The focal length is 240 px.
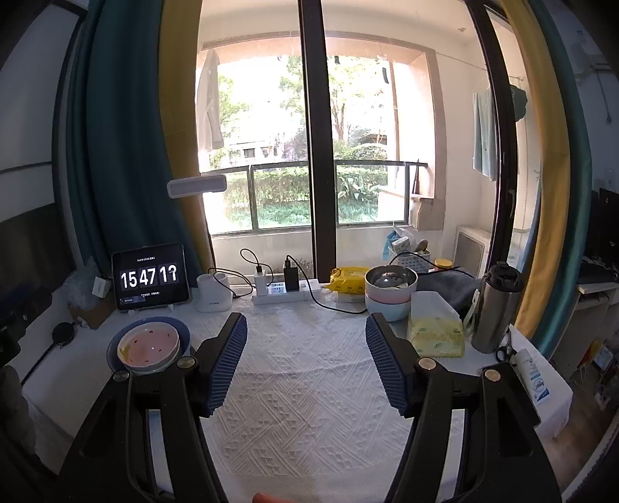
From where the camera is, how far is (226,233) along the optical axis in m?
2.20

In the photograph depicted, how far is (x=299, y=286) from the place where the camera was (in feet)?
2.10

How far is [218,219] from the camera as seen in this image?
214.9 centimetres

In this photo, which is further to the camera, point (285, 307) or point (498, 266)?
point (285, 307)

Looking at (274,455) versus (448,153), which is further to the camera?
(448,153)

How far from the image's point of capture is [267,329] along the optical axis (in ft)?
1.72

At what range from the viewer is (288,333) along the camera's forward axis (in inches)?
19.96

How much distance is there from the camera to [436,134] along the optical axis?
1824mm

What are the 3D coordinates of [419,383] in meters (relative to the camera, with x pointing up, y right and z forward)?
(-0.047, 0.041, 0.069)

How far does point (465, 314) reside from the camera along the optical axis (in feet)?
1.43

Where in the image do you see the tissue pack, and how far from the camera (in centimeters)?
(435, 329), 38.4 centimeters

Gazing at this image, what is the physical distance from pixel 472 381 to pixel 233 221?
2.26 meters

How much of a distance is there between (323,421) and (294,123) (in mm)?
2101

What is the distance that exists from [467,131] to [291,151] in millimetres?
1818

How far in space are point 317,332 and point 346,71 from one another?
2433mm

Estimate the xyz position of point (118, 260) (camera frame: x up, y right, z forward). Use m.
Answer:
(-0.021, -0.568, 0.554)

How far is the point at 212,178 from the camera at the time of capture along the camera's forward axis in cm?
52.6

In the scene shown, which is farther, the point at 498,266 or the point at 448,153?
the point at 448,153
